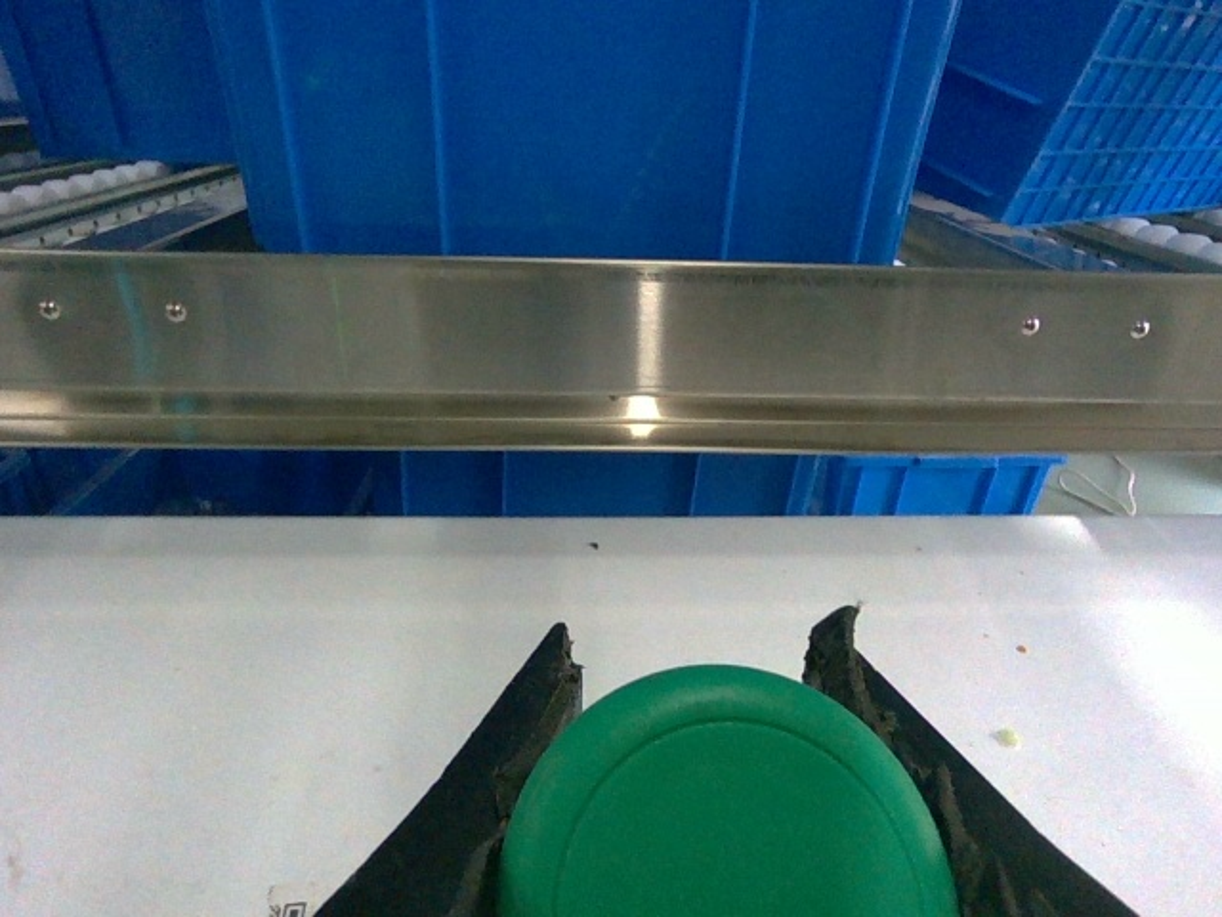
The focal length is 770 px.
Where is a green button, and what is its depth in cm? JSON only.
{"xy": [726, 803], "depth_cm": 6.5}
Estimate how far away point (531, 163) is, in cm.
34.8
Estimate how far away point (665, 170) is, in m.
0.353
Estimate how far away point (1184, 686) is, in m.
0.391
